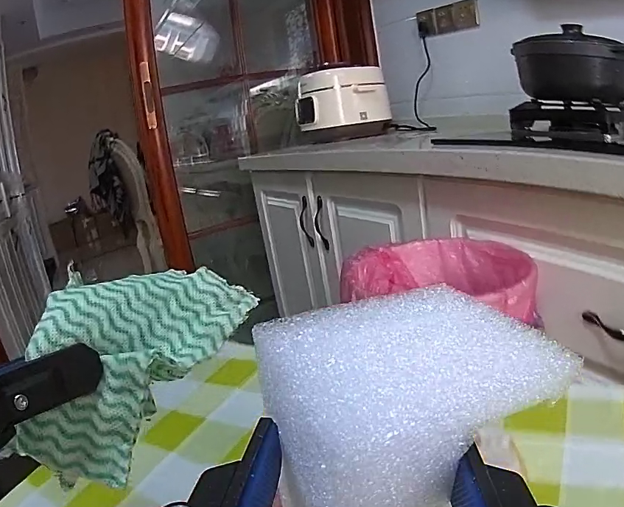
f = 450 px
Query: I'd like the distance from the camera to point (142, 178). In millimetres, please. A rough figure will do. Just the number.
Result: 2465
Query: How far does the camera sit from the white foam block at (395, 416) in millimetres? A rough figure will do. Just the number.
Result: 83
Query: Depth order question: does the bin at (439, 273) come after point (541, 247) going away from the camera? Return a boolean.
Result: True
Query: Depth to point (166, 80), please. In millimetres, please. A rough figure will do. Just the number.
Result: 1379
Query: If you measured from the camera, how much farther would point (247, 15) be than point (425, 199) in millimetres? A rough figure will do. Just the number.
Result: 729
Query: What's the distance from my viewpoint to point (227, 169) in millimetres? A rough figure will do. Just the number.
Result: 1550
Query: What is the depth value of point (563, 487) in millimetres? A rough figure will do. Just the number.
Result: 262
